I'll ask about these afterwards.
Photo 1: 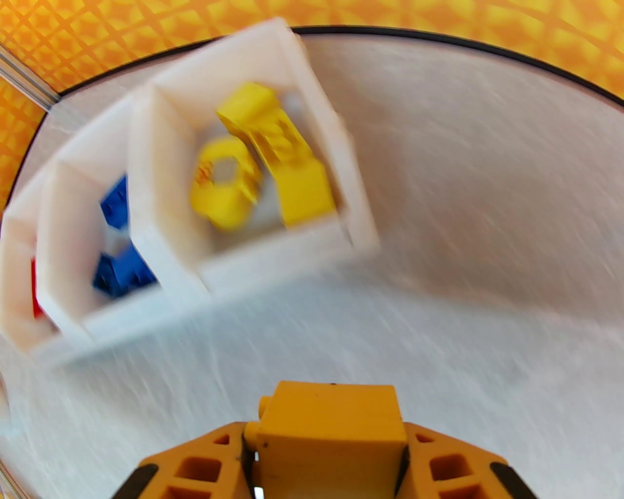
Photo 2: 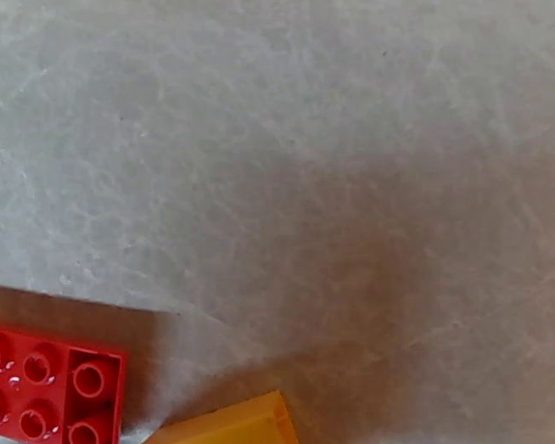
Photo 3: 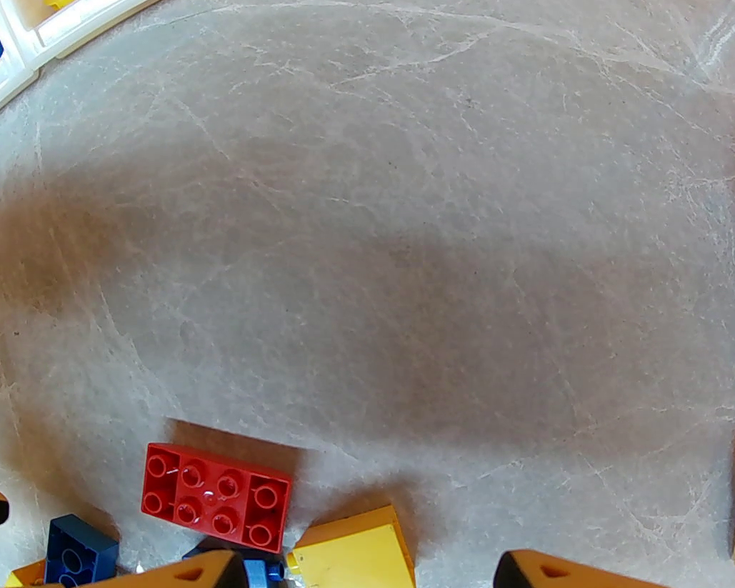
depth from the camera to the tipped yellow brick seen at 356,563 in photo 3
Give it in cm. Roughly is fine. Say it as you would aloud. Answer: Fifteen centimetres
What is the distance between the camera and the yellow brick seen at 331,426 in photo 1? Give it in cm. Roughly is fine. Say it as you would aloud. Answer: Seven centimetres
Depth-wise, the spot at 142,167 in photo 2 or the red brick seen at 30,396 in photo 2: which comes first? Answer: The red brick seen at 30,396 in photo 2
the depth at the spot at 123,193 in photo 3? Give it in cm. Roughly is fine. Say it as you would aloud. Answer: Twenty-three centimetres
